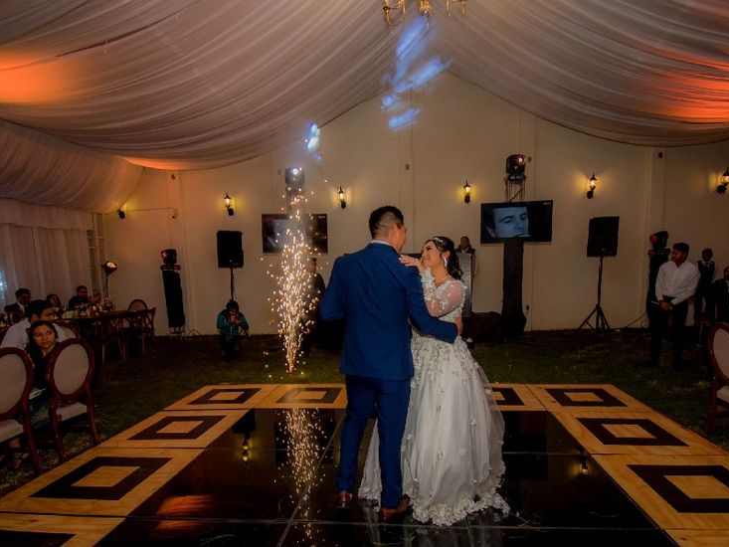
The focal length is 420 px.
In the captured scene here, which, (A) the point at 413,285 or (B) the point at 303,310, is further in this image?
(B) the point at 303,310

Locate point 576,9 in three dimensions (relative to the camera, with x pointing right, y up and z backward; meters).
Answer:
(2.24, 2.79, -4.36)

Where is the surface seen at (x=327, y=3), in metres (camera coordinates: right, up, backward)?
(-0.39, 2.98, -4.71)

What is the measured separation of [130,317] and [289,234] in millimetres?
3456

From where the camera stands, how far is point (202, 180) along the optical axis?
9672 millimetres

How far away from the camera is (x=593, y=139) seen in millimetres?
8639

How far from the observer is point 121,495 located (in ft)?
9.64

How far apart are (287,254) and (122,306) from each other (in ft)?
13.5

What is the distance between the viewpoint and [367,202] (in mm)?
9298

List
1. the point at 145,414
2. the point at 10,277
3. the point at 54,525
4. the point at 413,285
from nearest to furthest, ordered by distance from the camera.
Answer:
the point at 413,285 → the point at 54,525 → the point at 145,414 → the point at 10,277

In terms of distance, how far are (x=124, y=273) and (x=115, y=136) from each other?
469 cm

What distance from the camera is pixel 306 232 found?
9387 mm

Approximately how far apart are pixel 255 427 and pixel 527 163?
747cm

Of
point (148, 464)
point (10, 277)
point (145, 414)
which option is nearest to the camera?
point (148, 464)

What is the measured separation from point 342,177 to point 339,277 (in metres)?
7.24

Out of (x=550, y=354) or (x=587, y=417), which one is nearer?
(x=587, y=417)

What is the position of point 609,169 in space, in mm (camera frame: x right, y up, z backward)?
(5149, 2184, -8636)

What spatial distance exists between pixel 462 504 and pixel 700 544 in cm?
126

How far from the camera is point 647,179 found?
852 cm

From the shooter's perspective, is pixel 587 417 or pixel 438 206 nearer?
pixel 587 417

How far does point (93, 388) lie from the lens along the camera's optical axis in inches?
174

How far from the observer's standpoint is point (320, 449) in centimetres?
351

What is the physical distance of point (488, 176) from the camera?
8.91 m
